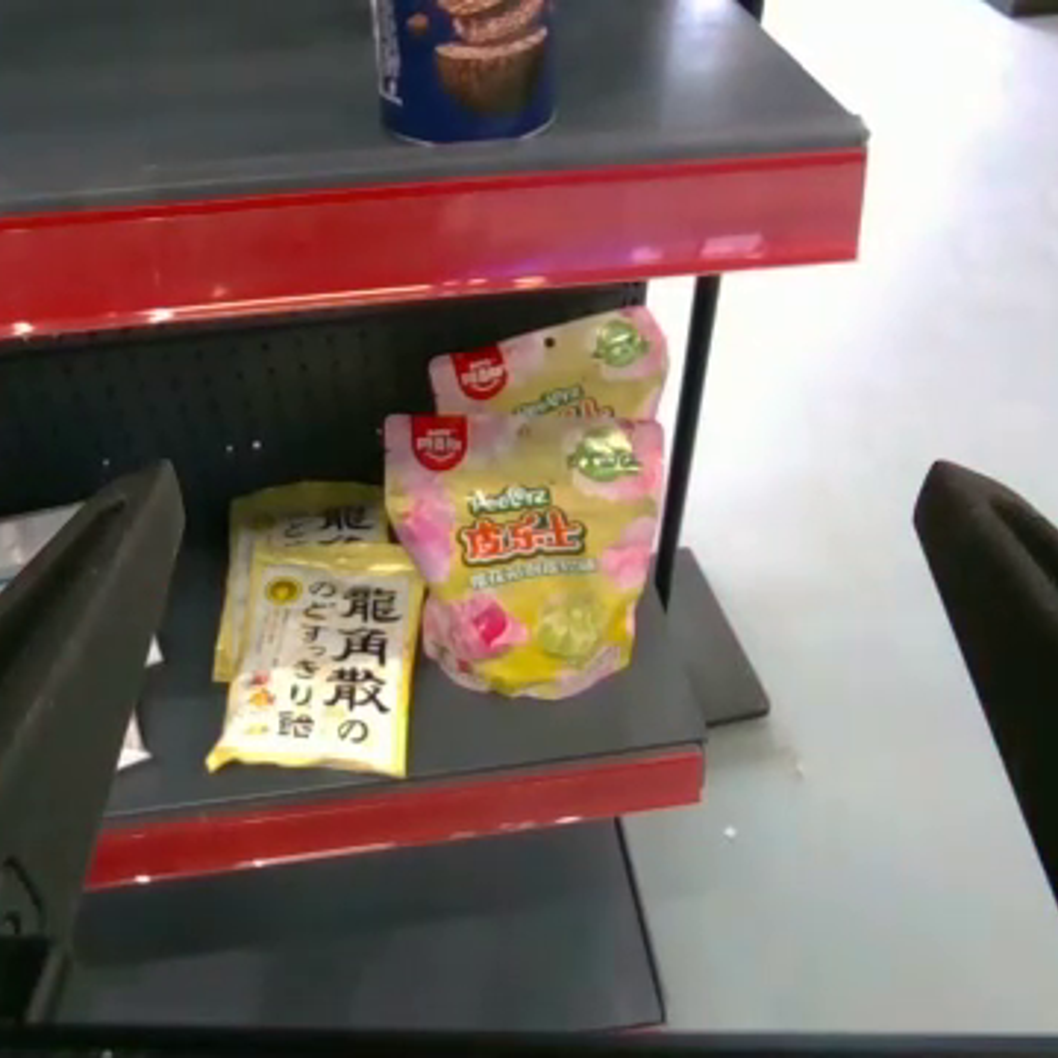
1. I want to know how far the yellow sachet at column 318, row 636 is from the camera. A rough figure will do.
roughly 70 cm
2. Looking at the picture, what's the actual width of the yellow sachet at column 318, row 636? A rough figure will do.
roughly 12 cm
